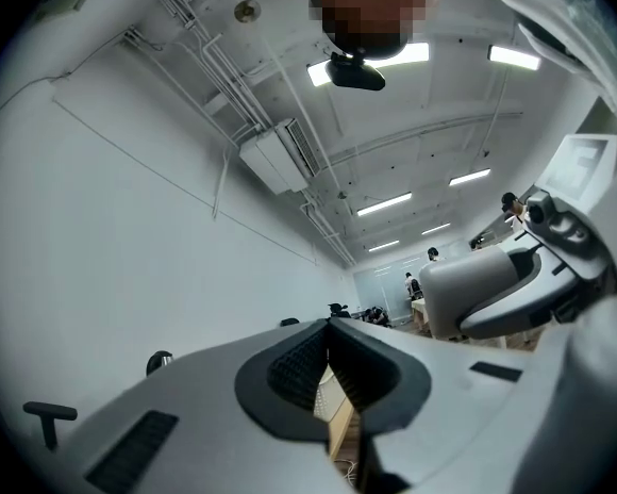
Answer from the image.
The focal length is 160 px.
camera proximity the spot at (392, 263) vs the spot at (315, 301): The spot at (315, 301)
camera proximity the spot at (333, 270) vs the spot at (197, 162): The spot at (197, 162)
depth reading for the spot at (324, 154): 2.1 meters
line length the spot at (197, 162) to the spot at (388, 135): 2.9 meters
